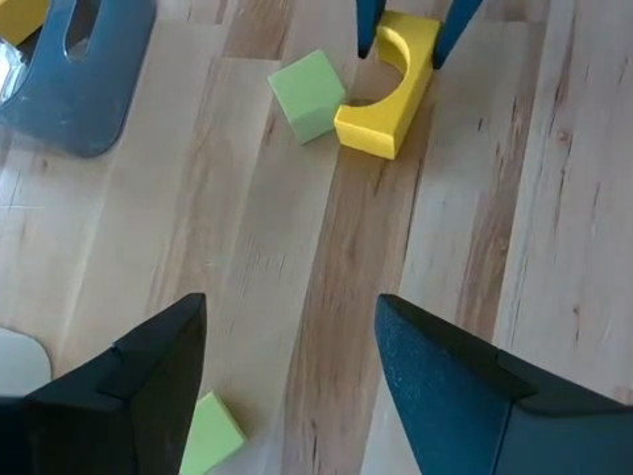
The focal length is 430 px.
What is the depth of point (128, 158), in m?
0.266
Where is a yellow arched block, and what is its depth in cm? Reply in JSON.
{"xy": [371, 126], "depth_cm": 19.7}
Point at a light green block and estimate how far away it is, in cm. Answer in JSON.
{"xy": [306, 85], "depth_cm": 21.0}
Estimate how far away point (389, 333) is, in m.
0.098
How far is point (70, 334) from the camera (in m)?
0.256
